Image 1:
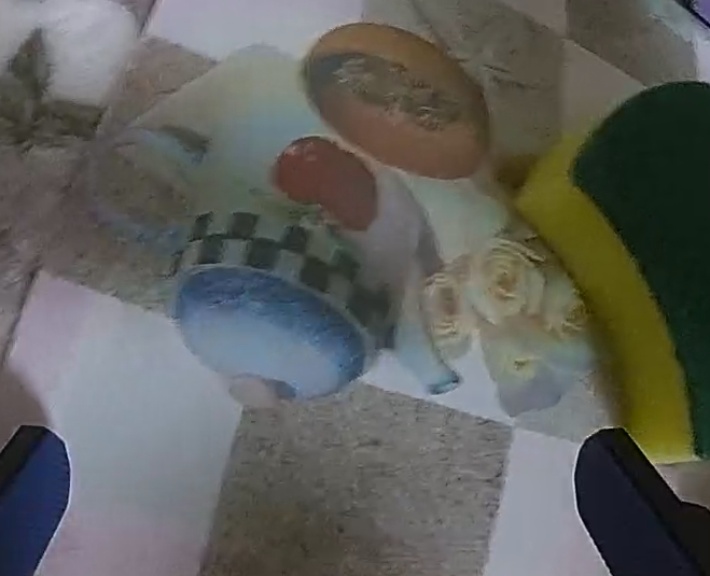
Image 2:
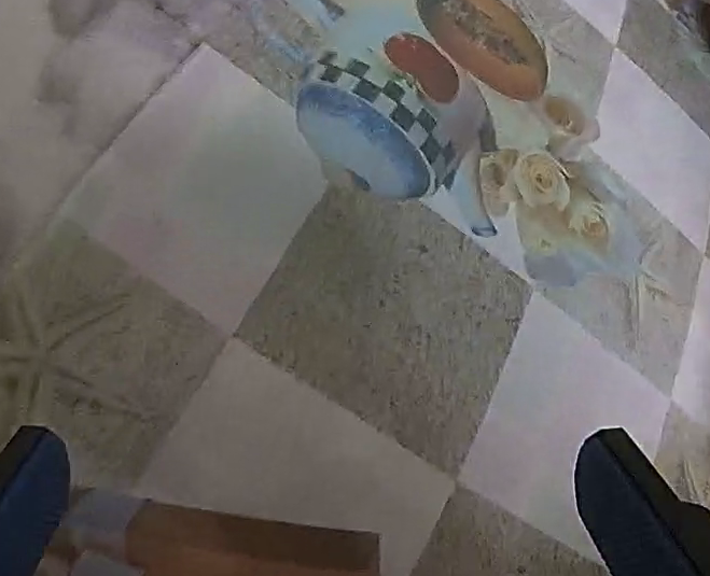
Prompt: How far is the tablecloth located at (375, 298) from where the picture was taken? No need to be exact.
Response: About 17 cm.

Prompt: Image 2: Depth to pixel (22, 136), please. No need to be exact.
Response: That's 14 cm.

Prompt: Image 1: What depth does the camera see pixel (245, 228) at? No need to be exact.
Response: 14 cm.

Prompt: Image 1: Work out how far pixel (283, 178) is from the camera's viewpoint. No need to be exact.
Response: 15 cm, roughly.

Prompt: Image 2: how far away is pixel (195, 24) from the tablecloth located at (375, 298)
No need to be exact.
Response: Estimated: 9 cm.

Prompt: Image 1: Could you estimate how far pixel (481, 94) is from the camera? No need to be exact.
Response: 18 cm from the camera.

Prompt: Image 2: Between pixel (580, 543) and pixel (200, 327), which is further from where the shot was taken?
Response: Pixel (580, 543), it's more distant.

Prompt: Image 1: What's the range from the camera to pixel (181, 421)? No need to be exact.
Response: The depth is 13 cm.

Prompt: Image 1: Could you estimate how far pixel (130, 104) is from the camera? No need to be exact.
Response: Close to 14 cm.

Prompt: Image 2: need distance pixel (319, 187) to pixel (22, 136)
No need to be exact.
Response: My estimate is 8 cm.

